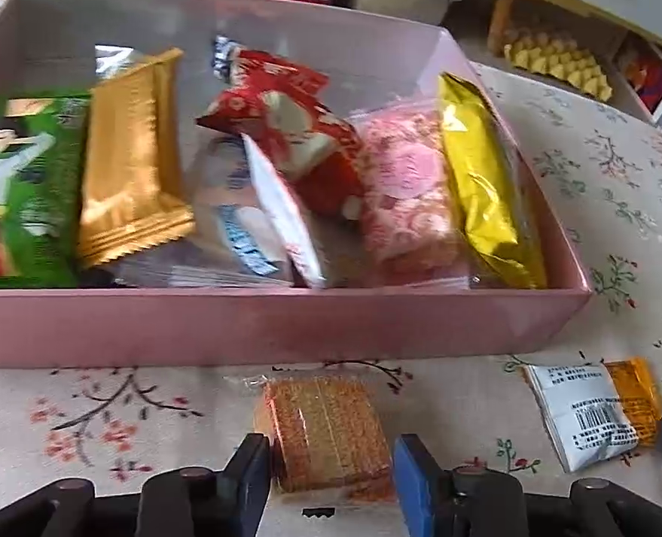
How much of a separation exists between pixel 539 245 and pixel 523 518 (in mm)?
119

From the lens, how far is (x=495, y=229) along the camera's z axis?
150 millimetres

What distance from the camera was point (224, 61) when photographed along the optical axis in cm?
21.7

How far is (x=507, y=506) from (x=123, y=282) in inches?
3.88

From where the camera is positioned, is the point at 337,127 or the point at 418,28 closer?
the point at 337,127

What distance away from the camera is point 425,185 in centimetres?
16.2

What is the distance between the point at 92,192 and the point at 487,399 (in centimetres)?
12.9

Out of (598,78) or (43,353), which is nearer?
(43,353)

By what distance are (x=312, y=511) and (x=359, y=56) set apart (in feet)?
0.658

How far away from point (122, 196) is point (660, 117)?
108.8cm

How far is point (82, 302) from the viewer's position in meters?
0.116

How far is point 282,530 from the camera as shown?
0.126 meters

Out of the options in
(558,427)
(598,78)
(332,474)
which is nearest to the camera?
(332,474)

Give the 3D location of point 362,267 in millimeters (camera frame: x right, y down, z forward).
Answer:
(9, 0, 161)

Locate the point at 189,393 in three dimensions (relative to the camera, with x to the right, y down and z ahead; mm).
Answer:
(-37, 33, 143)

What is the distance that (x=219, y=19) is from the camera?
0.225 metres

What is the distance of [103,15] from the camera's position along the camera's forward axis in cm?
20.8

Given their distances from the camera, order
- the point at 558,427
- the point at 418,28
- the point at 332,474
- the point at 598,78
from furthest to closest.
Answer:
the point at 598,78
the point at 418,28
the point at 558,427
the point at 332,474

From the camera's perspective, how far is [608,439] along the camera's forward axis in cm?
15.5

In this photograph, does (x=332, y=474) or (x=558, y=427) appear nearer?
(x=332, y=474)

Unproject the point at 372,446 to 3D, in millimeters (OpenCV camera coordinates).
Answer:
(10, 41, 127)

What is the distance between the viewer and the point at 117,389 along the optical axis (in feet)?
0.453

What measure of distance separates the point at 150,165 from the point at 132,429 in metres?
0.068
